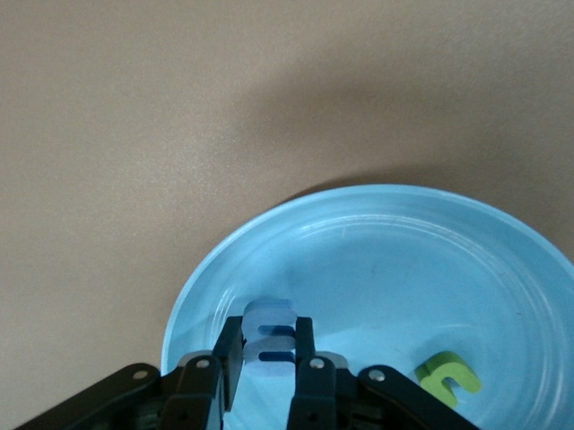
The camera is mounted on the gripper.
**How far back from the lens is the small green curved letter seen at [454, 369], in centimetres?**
approximately 16.6cm

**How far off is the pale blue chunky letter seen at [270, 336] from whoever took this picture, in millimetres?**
approximately 149mm

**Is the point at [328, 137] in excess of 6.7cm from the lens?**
yes

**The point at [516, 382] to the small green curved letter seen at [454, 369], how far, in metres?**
approximately 0.035m

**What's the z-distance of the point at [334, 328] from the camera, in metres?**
approximately 0.175m

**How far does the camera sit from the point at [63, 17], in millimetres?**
approximately 154mm

